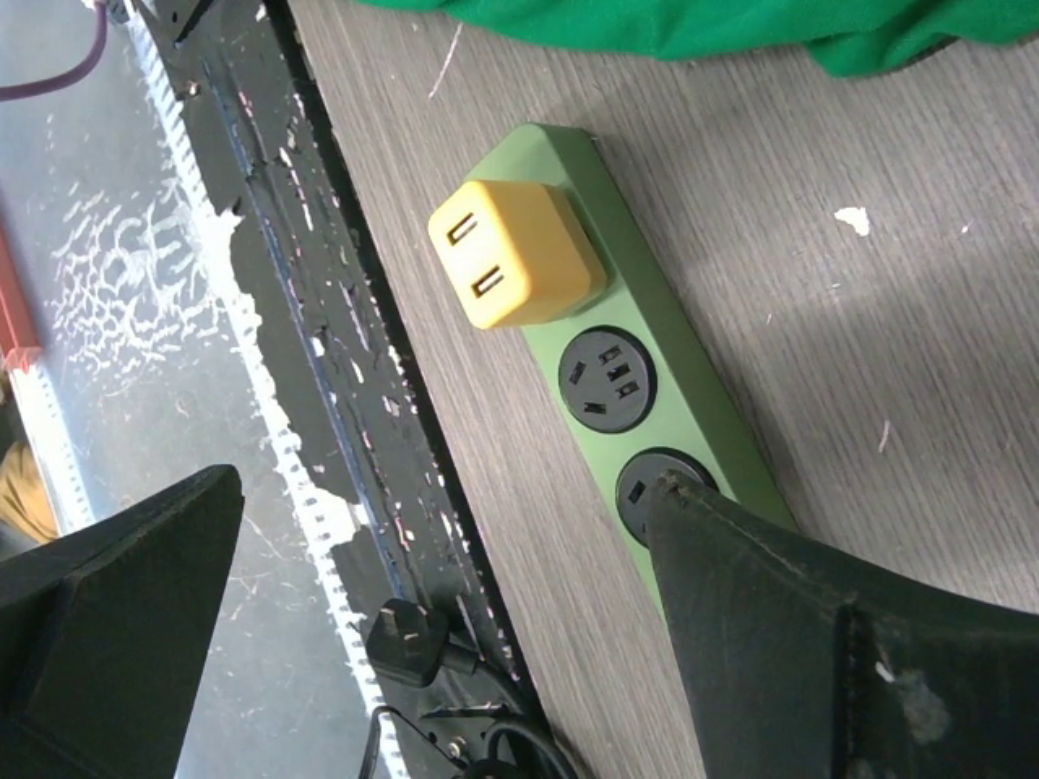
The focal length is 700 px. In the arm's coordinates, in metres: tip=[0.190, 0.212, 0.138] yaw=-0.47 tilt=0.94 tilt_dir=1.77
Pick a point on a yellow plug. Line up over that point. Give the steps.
Yellow plug: pixel (525, 271)
Going straight down, the gripper lands at: (646, 410)
Gap right in the image ~ -0.017 m
Gap up in the image ~ 0.044 m
Image right, in the arm's axes = (cos(yaw), sin(yaw)) = (cos(-0.47), sin(-0.47)) = (0.892, -0.453)
Image up, in the arm's axes = (-sin(yaw), cos(yaw)) = (0.453, 0.892)
Move = gap right * image right + gap up * image up = -0.017 * (0.892, -0.453) + 0.044 * (0.453, 0.892) = (0.005, 0.047) m
Goal = tip + move = (0.190, 0.212) + (0.005, 0.047) = (0.195, 0.259) m
Length of the move = sqrt(0.005**2 + 0.047**2) = 0.047 m
Lined up before the move (within 0.02 m)? 0.047 >= 0.02, so no
